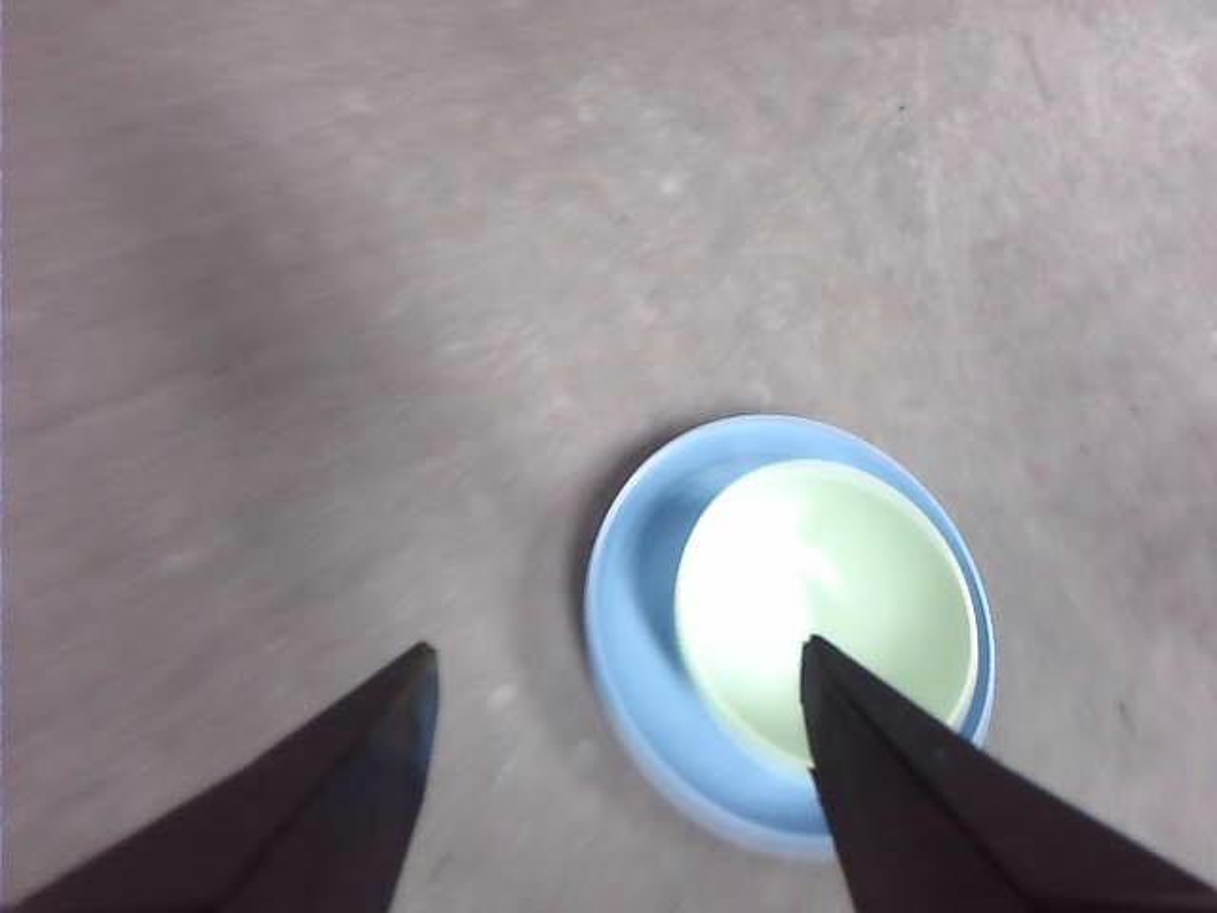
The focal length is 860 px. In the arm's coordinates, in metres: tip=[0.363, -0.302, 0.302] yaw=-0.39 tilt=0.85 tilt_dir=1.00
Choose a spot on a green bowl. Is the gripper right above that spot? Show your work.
Green bowl: pixel (828, 609)
Going straight down, the gripper lands at: (492, 825)
Gap right in the picture ~ 0.159 m
Gap up in the picture ~ 0.101 m
Picture right, in the arm's axes = (cos(yaw), sin(yaw)) = (cos(-0.39), sin(-0.39)) = (0.925, -0.380)
Picture up, in the arm's axes = (-sin(yaw), cos(yaw)) = (0.380, 0.925)
Move = gap right * picture right + gap up * picture up = 0.159 * (0.925, -0.380) + 0.101 * (0.380, 0.925) = (0.185, 0.033) m
Goal = tip + move = (0.363, -0.302) + (0.185, 0.033) = (0.548, -0.269) m
Distance to move = sqrt(0.185**2 + 0.033**2) = 0.188 m
Lined up (within 0.02 m)? 0.188 >= 0.02, so no
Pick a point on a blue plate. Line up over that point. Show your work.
Blue plate: pixel (628, 592)
Going straight down, the gripper lands at: (492, 825)
Gap right in the picture ~ 0.055 m
Gap up in the picture ~ 0.098 m
Picture right, in the arm's axes = (cos(yaw), sin(yaw)) = (cos(-0.39), sin(-0.39)) = (0.925, -0.380)
Picture up, in the arm's axes = (-sin(yaw), cos(yaw)) = (0.380, 0.925)
Move = gap right * picture right + gap up * picture up = 0.055 * (0.925, -0.380) + 0.098 * (0.380, 0.925) = (0.088, 0.070) m
Goal = tip + move = (0.363, -0.302) + (0.088, 0.070) = (0.451, -0.232) m
Distance to move = sqrt(0.088**2 + 0.070**2) = 0.112 m
Lined up already (within 0.02 m)? 0.112 >= 0.02, so no
